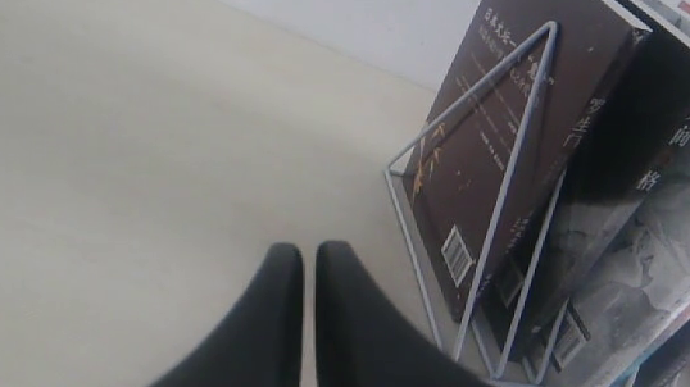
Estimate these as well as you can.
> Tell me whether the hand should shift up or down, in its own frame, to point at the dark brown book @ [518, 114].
down
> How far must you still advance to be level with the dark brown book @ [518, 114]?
26.0 centimetres
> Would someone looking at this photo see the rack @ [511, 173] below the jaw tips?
no
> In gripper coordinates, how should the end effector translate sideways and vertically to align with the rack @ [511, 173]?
right by 11.5 centimetres; down by 7.2 centimetres
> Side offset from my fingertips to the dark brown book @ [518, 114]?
right by 12.2 centimetres
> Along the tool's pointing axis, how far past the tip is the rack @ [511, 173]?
24.0 centimetres
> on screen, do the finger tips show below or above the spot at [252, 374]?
above
